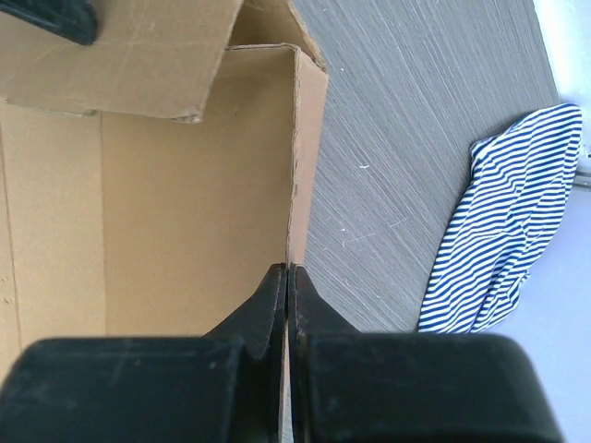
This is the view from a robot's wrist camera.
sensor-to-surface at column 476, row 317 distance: 524mm
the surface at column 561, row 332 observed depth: 528mm
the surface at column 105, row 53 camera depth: 139mm
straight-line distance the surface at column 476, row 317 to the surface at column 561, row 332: 132mm
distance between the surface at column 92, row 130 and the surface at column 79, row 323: 145mm
